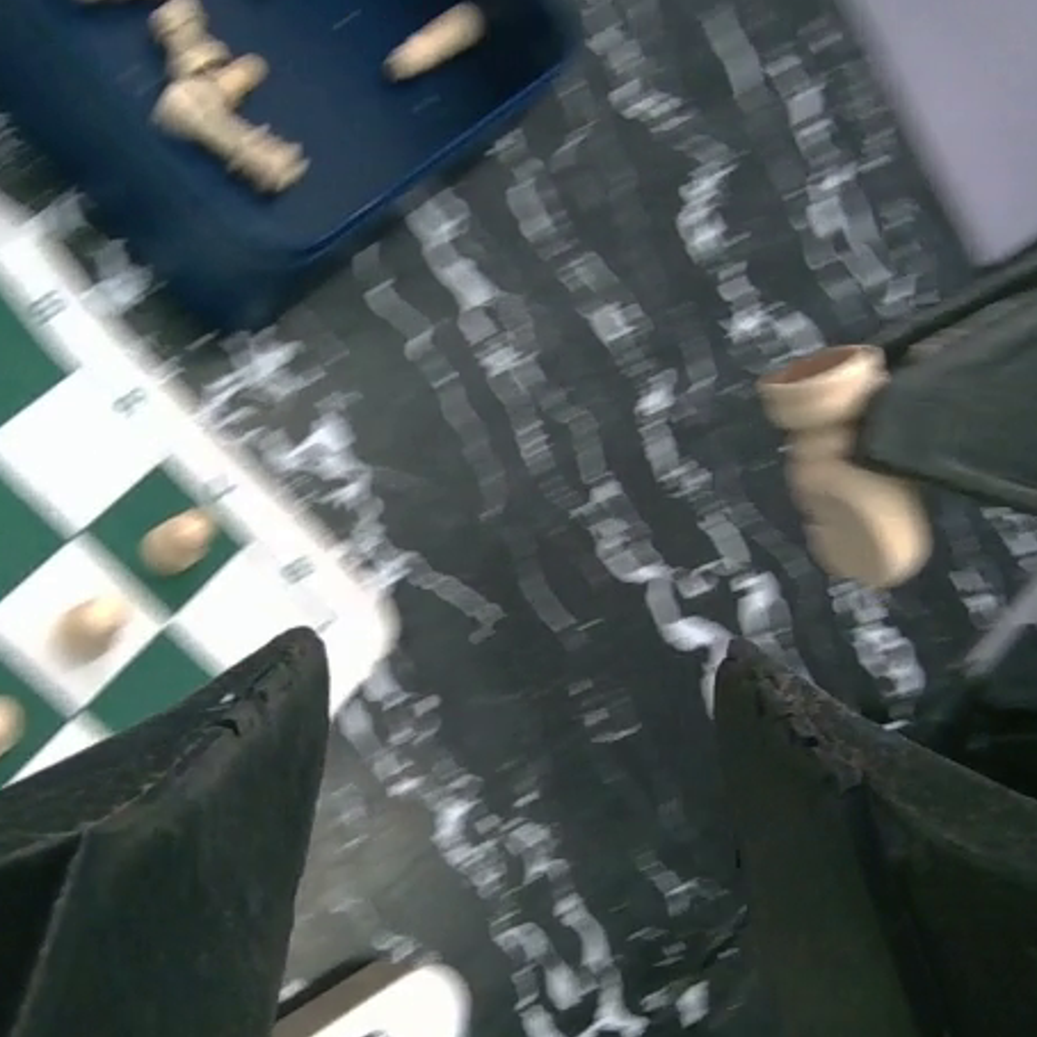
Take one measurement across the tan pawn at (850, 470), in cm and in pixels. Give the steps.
True span ≈ 3.8 cm
Edge pixels: (814, 355), (887, 586)
Span in pixels = √((887 - 814)² + (586 - 355)²) = 242 px
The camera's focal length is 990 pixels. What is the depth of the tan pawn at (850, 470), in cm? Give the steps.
Depth = focal length × true span / span in pixels = 990 × 3.8 / 242 = 15.5 cm
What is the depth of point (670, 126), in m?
0.496
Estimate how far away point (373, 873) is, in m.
0.318
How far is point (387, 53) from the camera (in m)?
0.402
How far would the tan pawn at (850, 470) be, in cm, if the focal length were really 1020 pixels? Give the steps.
Depth = focal length × true span / span in pixels = 1020 × 3.8 / 242 = 16.0 cm
